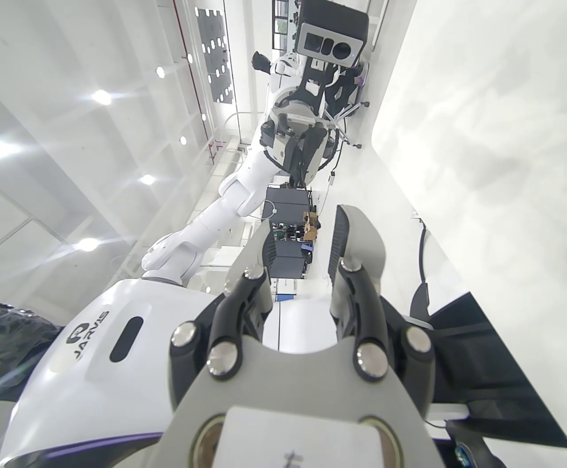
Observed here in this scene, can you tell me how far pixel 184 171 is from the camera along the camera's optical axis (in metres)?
6.094

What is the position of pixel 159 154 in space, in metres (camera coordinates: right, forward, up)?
(-3.747, 5.241, 1.728)

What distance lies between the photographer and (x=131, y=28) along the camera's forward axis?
13.929 ft

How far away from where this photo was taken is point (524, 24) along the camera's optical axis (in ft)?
0.737

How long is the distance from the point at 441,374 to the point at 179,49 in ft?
26.661

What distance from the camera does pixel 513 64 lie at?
23.6cm

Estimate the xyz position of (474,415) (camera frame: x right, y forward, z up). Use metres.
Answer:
(0.467, 0.525, -0.525)

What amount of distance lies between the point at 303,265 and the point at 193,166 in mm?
4728

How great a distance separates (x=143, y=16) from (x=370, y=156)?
6.247 m

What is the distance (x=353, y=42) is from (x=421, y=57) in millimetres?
341

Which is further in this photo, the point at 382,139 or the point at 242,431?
the point at 382,139

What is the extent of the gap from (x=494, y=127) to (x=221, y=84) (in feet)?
26.925

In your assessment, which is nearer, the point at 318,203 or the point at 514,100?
the point at 514,100

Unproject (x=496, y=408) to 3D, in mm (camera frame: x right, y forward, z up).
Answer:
(486, 484, -470)

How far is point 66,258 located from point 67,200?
1.080 m

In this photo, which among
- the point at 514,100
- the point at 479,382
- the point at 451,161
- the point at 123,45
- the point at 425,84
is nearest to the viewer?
the point at 514,100

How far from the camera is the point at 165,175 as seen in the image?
5.475m

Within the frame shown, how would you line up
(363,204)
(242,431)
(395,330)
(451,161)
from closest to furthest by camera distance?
(242,431)
(395,330)
(451,161)
(363,204)

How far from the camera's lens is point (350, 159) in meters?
2.887

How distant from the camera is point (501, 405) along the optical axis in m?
0.478

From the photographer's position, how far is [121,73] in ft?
13.698

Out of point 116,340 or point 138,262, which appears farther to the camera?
point 138,262

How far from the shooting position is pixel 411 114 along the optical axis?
0.428 metres
